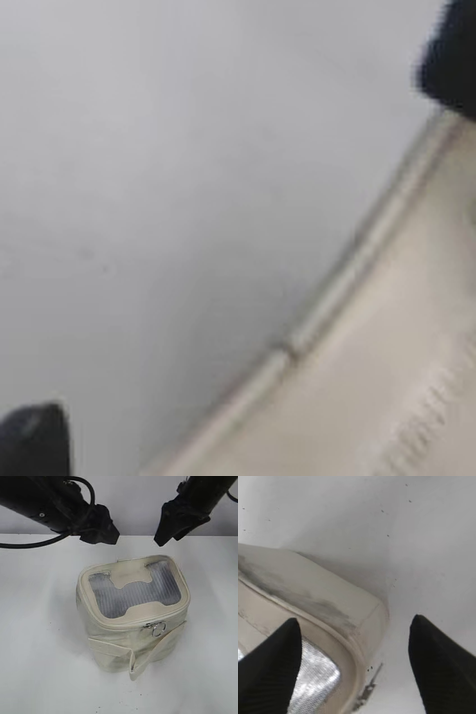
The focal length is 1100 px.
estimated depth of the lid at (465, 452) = 20.3 cm
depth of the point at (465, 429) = 20.4 cm
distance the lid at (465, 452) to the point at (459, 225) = 4.4 cm
